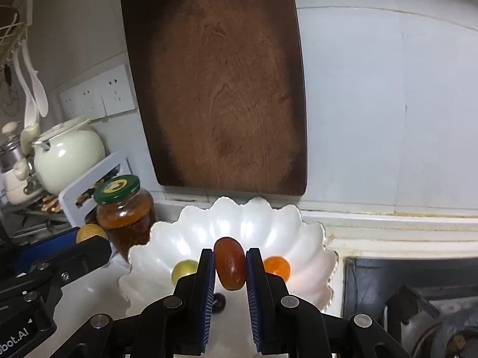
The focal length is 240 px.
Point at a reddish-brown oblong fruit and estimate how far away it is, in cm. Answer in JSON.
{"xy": [229, 256], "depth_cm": 11.5}
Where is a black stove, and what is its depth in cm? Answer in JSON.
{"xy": [419, 302], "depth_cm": 18.2}
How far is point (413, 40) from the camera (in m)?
0.198
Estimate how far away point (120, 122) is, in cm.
43.8
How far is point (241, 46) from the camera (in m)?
0.267
